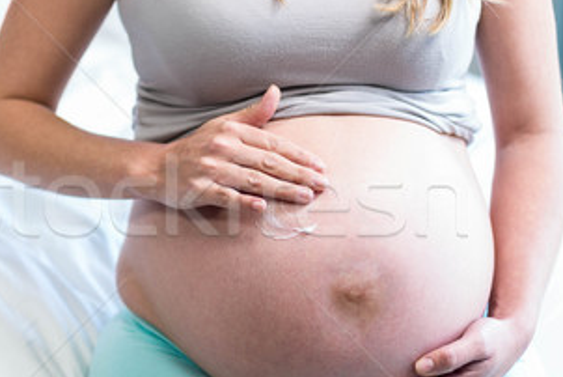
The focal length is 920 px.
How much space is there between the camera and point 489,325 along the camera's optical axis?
81 cm

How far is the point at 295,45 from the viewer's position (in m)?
0.84

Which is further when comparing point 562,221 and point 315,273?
point 562,221

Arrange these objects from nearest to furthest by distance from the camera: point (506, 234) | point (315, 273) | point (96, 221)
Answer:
point (315, 273) < point (506, 234) < point (96, 221)

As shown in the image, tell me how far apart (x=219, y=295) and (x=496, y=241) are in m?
0.30

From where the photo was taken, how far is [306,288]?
78 centimetres

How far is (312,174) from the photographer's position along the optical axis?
796mm

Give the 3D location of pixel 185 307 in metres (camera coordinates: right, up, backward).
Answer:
(-0.09, -0.11, -0.82)

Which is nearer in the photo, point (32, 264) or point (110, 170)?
point (110, 170)

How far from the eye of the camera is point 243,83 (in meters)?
0.86

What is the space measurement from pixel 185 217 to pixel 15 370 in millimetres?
229

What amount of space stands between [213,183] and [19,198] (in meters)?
0.57

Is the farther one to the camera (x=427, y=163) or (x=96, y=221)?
(x=96, y=221)

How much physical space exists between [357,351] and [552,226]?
0.28 m

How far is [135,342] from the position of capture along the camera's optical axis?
87 centimetres

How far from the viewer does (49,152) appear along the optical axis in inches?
33.4

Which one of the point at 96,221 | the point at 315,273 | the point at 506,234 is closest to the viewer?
the point at 315,273

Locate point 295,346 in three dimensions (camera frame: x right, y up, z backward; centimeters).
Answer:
(1, -13, -77)

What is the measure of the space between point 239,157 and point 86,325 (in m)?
0.33

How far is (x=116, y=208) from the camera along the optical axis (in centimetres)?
127

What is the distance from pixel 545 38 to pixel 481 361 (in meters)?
0.35

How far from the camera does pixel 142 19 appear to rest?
2.81 ft

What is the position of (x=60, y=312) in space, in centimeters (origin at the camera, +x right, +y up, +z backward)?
(-24, -13, -98)
